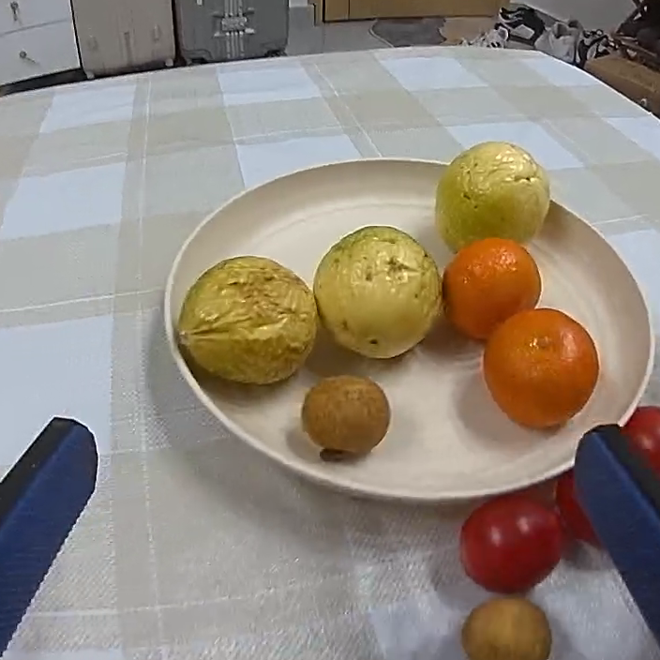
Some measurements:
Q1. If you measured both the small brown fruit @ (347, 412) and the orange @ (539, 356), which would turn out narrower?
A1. small brown fruit

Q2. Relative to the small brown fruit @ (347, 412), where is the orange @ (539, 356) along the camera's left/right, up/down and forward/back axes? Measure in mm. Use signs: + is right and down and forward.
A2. [75, -18, 7]

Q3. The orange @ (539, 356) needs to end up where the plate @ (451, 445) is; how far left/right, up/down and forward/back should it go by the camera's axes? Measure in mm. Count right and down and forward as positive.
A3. [-32, 37, 9]

